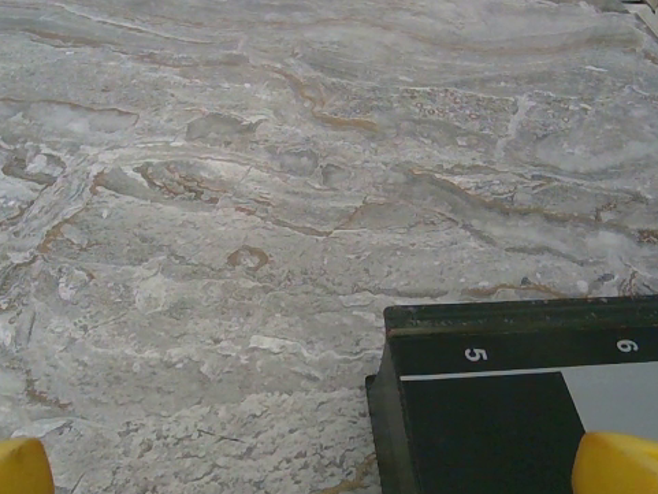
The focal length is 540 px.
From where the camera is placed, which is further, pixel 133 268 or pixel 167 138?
pixel 167 138

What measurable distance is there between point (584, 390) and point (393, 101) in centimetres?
17.6

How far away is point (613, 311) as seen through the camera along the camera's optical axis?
0.141 metres

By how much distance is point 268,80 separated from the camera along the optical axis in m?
0.271

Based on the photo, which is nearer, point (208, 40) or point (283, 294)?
point (283, 294)

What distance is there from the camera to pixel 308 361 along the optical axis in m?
0.172

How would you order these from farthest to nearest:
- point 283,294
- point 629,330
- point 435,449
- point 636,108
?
1. point 636,108
2. point 283,294
3. point 629,330
4. point 435,449

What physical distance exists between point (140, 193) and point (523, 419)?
164 mm

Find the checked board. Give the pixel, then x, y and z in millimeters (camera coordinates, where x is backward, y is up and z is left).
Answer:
(525, 452), at (-117, -45, -43)

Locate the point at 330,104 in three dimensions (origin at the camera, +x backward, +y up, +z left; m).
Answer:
(-0.260, 0.069, 0.000)

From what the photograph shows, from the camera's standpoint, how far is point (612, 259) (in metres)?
0.209

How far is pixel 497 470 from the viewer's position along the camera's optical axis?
114 millimetres

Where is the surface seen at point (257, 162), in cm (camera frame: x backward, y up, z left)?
(-23.1, 3.7, 3.1)

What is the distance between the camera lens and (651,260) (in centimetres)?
21.0

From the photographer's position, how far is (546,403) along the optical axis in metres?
0.124

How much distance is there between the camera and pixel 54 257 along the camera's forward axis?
190 mm

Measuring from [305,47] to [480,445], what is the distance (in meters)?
0.237

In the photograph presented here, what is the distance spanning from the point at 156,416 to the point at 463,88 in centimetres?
21.5
